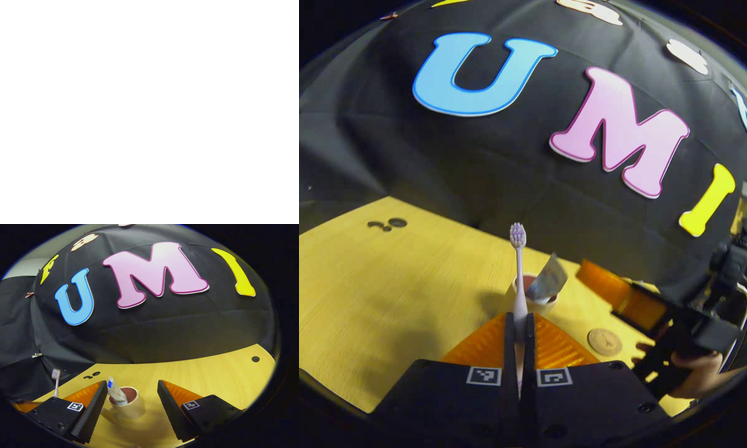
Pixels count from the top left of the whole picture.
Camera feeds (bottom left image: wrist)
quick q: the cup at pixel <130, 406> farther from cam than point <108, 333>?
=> No
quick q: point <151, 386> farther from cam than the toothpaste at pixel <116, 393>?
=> Yes
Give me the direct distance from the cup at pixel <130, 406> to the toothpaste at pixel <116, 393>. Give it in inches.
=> Approx. 2.1 in
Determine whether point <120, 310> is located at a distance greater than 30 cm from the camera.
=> Yes
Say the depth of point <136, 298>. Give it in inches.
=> Approx. 13.8 in
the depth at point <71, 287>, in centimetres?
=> Approx. 34.9 cm
